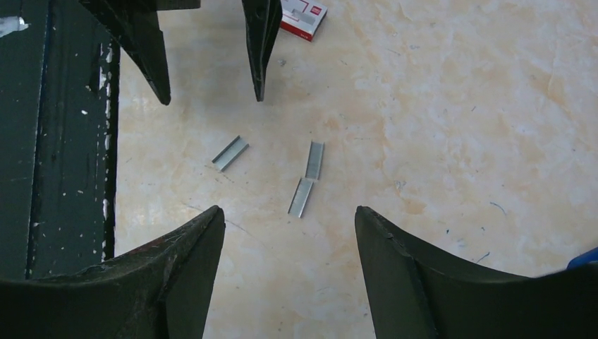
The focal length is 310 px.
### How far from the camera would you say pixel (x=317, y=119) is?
Around 30 cm.

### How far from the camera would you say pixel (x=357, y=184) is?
Around 29 cm.

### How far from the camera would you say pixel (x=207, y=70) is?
Around 31 cm.

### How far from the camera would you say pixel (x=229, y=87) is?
Around 31 cm.

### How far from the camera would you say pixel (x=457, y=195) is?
Around 29 cm.

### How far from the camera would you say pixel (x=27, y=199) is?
Around 27 cm.

